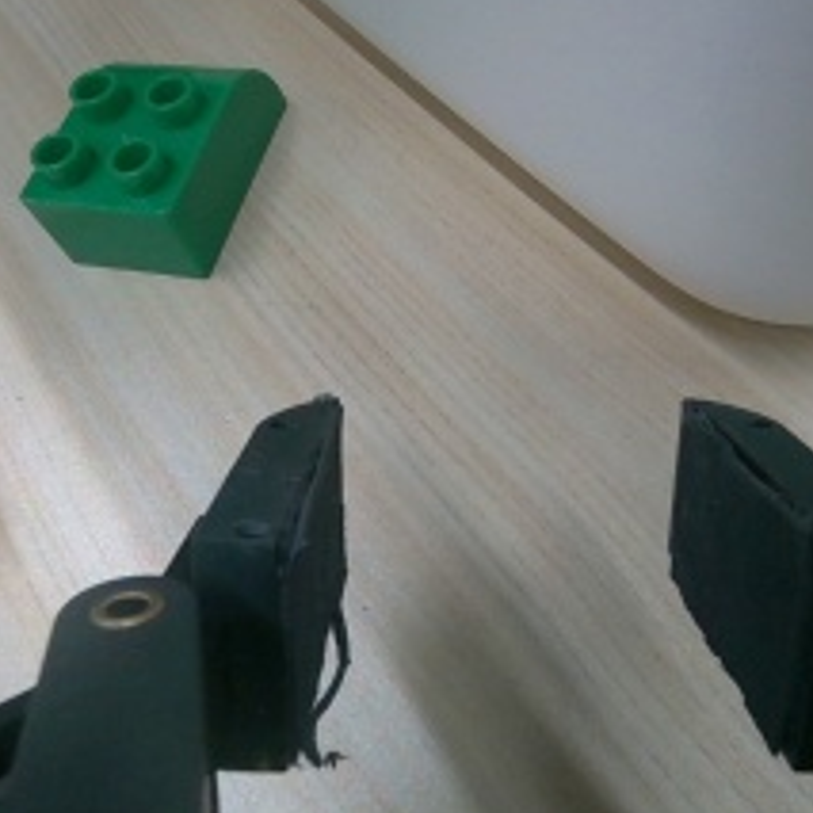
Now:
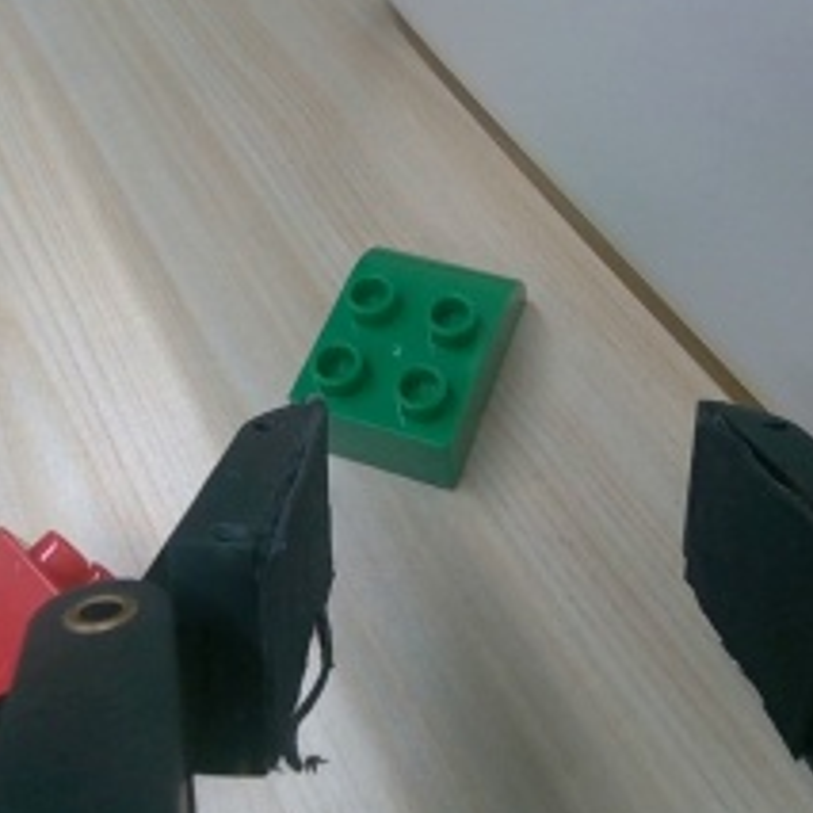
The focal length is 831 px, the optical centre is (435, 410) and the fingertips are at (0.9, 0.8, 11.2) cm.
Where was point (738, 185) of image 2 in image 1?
out of view
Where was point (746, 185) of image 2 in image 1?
out of view
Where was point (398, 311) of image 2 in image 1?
[127, 104]
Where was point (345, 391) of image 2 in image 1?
[70, 178]
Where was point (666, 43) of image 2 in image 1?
out of view
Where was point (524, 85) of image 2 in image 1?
out of view
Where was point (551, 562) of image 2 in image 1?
[299, 326]
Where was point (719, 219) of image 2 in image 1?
out of view
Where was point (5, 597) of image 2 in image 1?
out of view
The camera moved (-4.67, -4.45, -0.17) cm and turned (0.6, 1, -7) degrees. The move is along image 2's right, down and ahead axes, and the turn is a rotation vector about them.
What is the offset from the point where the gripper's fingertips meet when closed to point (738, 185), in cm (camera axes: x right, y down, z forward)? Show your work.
In image 1: out of view, so can't triangulate
Depth ≈ 12.6 cm
Right of the camera = (x - centre x) * depth / focal length = (738 - 435) * 12.6 / 831 = 4.6 cm
Down from the camera = (y - centre y) * depth / focal length = (185 - 410) * 12.6 / 831 = -3.4 cm
From the fingertips = (right, down, depth) - fingertips = (4.6, -3.4, 12.6) - (0.9, 0.8, 11.2) = (3.7, -4.2, 1.4) cm
Between the fingers? no
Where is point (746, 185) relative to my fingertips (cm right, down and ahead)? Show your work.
In image 1: out of view, so can't triangulate
Depth ≈ 12.4 cm
Right of the camera = (x - centre x) * depth / focal length = (746 - 435) * 12.4 / 831 = 4.6 cm
Down from the camera = (y - centre y) * depth / focal length = (185 - 410) * 12.4 / 831 = -3.4 cm
From the fingertips = (right, down, depth) - fingertips = (4.6, -3.4, 12.4) - (0.9, 0.8, 11.2) = (3.7, -4.2, 1.2) cm
Between the fingers? no
